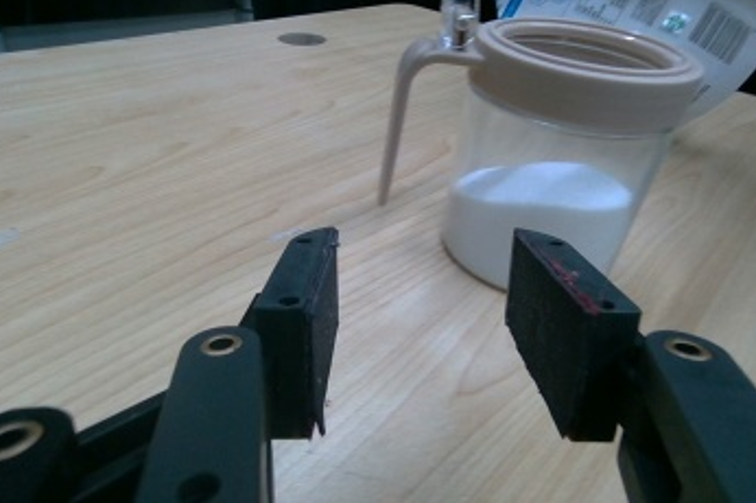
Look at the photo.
required jaw opening for the barcode near (x=719, y=33)	1 inch
the barcode near (x=719, y=33) depth value	12 inches
